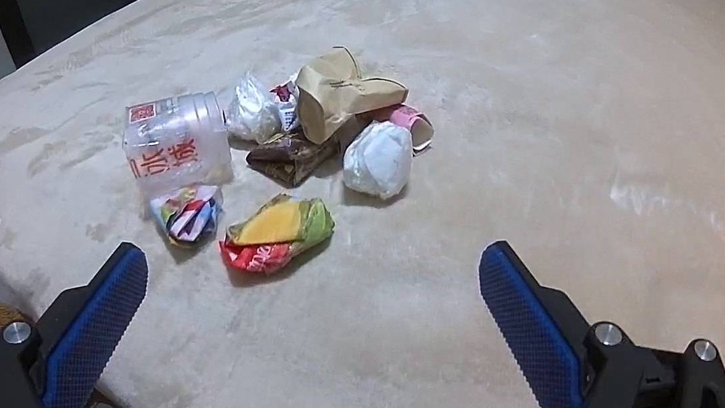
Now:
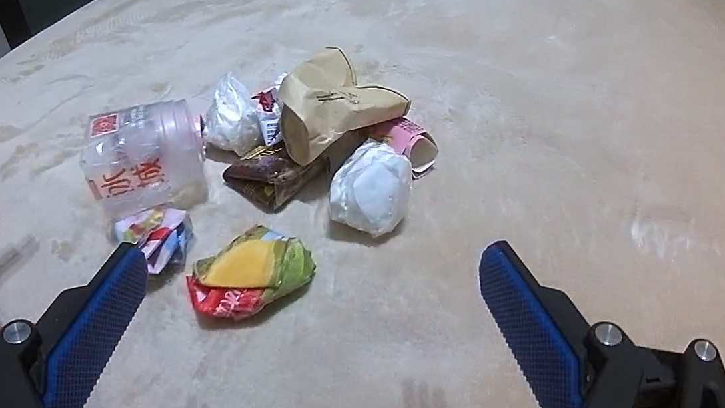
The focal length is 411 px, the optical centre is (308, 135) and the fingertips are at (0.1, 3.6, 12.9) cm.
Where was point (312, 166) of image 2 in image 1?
[326, 146]
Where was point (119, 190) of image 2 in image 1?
[156, 169]
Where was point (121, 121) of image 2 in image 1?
[157, 109]
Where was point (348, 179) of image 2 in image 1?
[359, 150]
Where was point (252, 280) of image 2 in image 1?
[281, 235]
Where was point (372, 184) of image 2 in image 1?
[379, 152]
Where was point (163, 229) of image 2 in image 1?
[197, 201]
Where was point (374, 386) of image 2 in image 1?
[392, 322]
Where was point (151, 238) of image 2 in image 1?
[186, 208]
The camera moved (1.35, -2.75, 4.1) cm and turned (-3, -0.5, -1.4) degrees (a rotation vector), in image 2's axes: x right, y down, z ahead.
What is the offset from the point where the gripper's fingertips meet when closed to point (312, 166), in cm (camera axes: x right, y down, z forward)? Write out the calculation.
Same point in image 1: (326, 146)
Lens distortion: small
With the camera's turn undone = (326, 146) rotated by (3, 0.5, 1.4) degrees = (330, 125)
Parallax in y = 125 - 166 = -41 px
Pixels from centre = 125 - 135 = -10 px
Depth = (focal length * move down - pixels from centre * move ahead) / parallax = (411 * (-2.75) - (-10) * 4.1) / (-41) = (-1130.25 - (-41)) / (-41) = -1089.25 / (-41) = 26.6 cm
Right of the camera = (x - centre x) * depth / focal length = (312 - 308) * 26.6 / 411 = 0.3 cm
Down from the camera = (y - centre y) * depth / focal length = (166 - 135) * 26.6 / 411 = 2.0 cm
Offset = (right, down, depth) - fingertips = (0.3, 2.0, 26.6) - (0.1, 3.6, 12.9) = (0.2, -1.6, 13.7) cm
Between the fingers? no
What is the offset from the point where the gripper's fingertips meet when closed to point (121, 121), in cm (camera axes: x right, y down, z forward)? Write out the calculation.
Same point in image 1: (157, 109)
Lens distortion: too large to triangulate
Depth ~ 24.3 cm
Right of the camera ~ -12.0 cm
Down from the camera ~ -0.9 cm
Offset = (right, down, depth) - fingertips = (-12.0, -0.9, 24.3) - (0.1, 3.6, 12.9) = (-12.1, -4.5, 11.4) cm
Between the fingers? no
